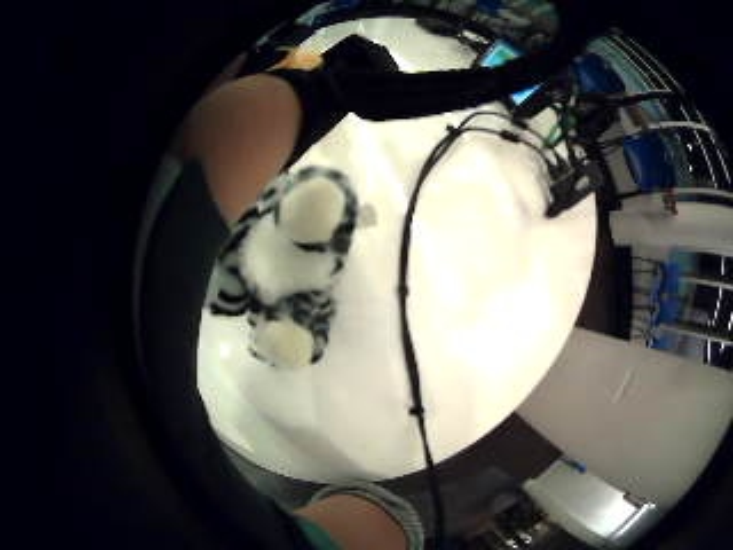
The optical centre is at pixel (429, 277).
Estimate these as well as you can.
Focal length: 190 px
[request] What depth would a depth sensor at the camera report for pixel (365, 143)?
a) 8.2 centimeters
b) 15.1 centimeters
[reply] b) 15.1 centimeters
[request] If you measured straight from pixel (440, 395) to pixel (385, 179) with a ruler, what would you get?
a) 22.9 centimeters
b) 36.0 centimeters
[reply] a) 22.9 centimeters
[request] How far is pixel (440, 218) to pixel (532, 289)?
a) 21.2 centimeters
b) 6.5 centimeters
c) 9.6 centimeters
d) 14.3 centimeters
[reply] d) 14.3 centimeters
